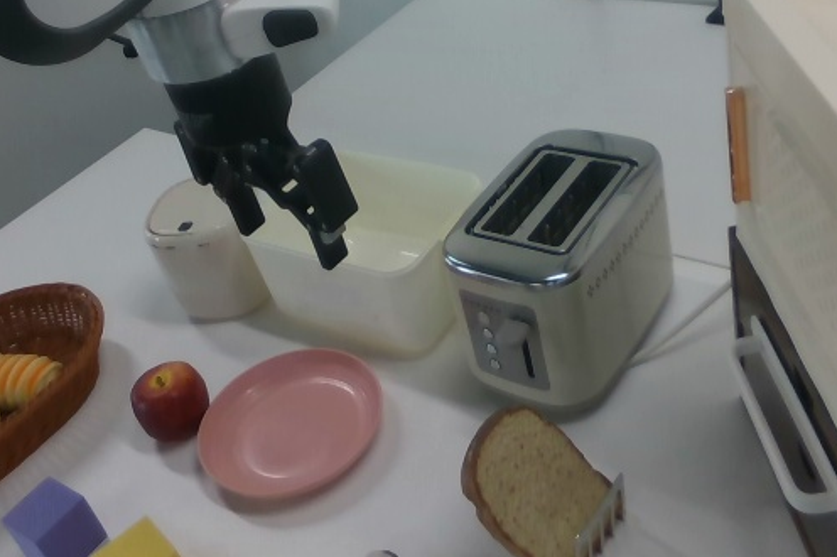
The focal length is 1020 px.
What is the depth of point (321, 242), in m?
0.707
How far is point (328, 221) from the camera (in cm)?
67.4
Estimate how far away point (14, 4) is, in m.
0.516
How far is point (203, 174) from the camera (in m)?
0.759
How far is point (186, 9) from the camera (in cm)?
59.9
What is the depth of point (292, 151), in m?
0.671
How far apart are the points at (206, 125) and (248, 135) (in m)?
0.027
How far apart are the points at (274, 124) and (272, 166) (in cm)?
3.1
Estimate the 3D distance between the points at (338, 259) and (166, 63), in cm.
18.4
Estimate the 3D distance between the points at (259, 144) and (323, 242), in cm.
8.4
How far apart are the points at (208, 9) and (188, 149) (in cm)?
17.1
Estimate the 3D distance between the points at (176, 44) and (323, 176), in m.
0.127
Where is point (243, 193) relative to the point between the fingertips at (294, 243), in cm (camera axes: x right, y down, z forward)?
-3.9, -3.7, 1.0
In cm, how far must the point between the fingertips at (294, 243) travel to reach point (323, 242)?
5.6
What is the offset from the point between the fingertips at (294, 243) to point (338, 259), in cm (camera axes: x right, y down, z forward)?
3.5, 0.8, -4.5
